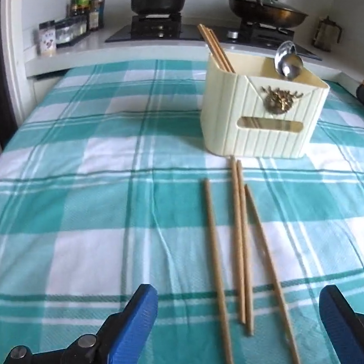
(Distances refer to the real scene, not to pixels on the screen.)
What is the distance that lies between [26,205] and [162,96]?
343 mm

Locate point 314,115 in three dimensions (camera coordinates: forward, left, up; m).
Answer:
(0.325, -0.181, 0.099)

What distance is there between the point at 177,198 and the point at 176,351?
0.173 m

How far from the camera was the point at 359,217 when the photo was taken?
288 millimetres

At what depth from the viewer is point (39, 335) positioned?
0.177 metres

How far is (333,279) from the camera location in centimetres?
22.0

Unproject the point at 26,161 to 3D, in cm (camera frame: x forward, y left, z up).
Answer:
(36.1, 24.9, 4.1)

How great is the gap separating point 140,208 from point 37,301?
0.499ft

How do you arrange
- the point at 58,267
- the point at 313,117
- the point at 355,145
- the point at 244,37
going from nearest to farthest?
the point at 58,267
the point at 313,117
the point at 355,145
the point at 244,37

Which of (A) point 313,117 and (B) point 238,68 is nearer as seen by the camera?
(A) point 313,117

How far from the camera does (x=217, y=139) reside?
0.356 meters

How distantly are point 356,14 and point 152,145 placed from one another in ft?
3.874

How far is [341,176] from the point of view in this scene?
351 millimetres

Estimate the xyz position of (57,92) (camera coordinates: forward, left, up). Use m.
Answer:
(0.568, 0.317, 0.227)

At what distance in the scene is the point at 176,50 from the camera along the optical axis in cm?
68.8

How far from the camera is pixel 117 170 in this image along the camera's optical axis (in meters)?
0.342

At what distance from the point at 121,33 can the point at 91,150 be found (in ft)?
2.319

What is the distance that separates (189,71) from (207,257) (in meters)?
0.556

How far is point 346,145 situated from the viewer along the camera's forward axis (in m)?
0.425

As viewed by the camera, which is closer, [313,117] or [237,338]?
[237,338]

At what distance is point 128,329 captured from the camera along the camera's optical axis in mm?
82

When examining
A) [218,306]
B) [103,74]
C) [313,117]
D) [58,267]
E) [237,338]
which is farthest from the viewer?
[103,74]

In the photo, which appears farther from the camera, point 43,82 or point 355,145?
point 43,82
